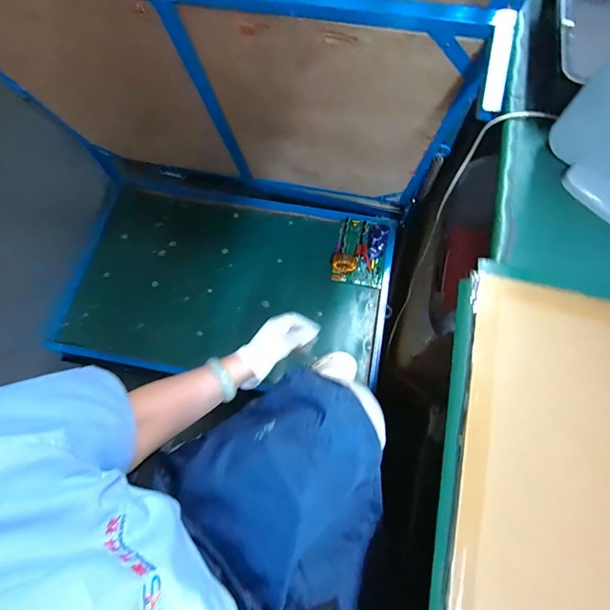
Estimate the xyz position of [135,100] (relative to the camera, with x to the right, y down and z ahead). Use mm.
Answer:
(-345, -414, 729)

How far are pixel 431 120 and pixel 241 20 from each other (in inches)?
12.58

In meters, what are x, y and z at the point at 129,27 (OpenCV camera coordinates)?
(-0.282, -0.446, 0.579)

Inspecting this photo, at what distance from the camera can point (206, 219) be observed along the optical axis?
105.5 centimetres

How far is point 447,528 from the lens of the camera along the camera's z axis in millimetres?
362

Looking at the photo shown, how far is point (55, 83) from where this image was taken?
2.173ft

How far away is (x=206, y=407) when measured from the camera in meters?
0.513

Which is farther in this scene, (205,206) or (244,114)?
(205,206)

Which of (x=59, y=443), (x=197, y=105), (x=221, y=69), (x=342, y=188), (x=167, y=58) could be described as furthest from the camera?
(x=342, y=188)

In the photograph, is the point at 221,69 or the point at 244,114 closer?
the point at 221,69

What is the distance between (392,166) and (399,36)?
0.330 m

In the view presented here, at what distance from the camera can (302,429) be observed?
43.1cm

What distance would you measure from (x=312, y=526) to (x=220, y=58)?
0.647 m

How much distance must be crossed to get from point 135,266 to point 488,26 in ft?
3.062

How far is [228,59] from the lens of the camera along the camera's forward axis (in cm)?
53.4

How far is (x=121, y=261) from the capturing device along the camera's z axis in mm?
1016

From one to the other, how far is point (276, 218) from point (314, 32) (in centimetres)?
60.7

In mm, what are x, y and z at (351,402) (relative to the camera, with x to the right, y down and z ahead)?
(58, 120, 443)

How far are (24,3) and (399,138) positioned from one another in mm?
611

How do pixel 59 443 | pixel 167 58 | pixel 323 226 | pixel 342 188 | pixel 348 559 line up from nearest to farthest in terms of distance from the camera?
pixel 59 443, pixel 348 559, pixel 167 58, pixel 342 188, pixel 323 226

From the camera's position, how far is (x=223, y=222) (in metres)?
1.057

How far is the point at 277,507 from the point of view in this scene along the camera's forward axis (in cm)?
41.3

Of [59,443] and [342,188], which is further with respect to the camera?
[342,188]
